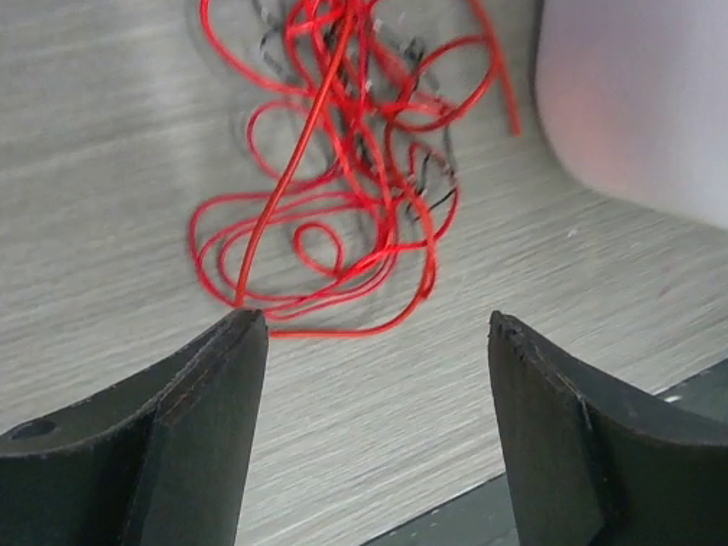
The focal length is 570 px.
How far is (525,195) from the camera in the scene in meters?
0.288

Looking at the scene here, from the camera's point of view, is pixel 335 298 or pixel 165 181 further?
pixel 335 298

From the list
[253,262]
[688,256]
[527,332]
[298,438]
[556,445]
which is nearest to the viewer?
[556,445]

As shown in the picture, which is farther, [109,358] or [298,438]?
[298,438]

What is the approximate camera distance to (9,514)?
0.176 ft

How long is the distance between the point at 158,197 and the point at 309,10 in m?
0.095

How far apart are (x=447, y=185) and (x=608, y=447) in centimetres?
20.9

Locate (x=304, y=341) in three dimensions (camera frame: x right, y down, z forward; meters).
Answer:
(-0.027, 0.031, 0.262)

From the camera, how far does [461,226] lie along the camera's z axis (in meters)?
0.278

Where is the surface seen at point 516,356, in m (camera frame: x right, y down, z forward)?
(0.032, 0.017, 0.118)

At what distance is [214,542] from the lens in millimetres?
109

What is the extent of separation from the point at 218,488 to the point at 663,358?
0.331 metres

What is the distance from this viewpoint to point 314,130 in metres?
0.240

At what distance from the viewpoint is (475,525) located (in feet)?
1.076

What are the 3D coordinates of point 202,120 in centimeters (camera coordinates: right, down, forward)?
(-6.3, -6.0, 22.4)

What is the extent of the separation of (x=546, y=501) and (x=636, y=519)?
1.41 inches

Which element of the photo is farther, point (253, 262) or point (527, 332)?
point (253, 262)

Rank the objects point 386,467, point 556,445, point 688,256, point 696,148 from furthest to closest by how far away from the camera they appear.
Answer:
point 688,256 > point 386,467 > point 696,148 > point 556,445

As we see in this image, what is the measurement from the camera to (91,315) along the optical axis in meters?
0.226

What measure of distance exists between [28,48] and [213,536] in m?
0.179

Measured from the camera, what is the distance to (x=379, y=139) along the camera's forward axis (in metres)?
0.252

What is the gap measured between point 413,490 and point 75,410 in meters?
0.250

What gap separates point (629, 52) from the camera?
0.198 m
